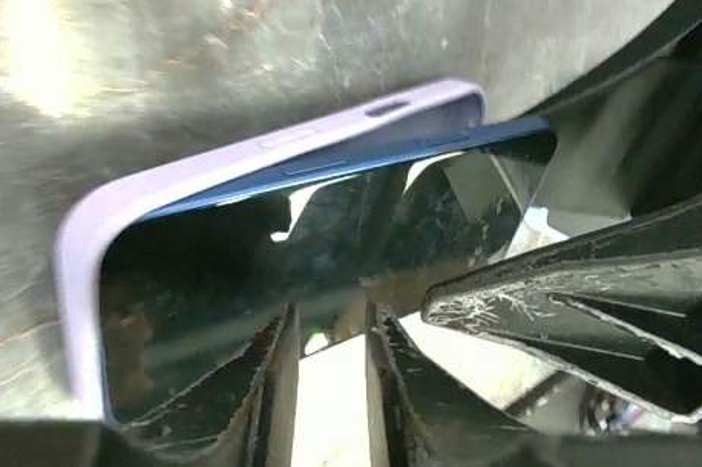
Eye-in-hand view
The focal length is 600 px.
(1) Would the gripper still be short of the phone at pixel (333, 228) after advancing 1 cm in the direction it points? Return a boolean.
Solution: true
(2) Q: how far are the fingertips from the lilac case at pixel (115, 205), in cm?
Solution: Close to 5.8 cm.
(3) Tell me the sideways offset of the phone at pixel (333, 228) relative to the end effector. Use cm.
Solution: Roughly 0.1 cm right for the phone at pixel (333, 228).
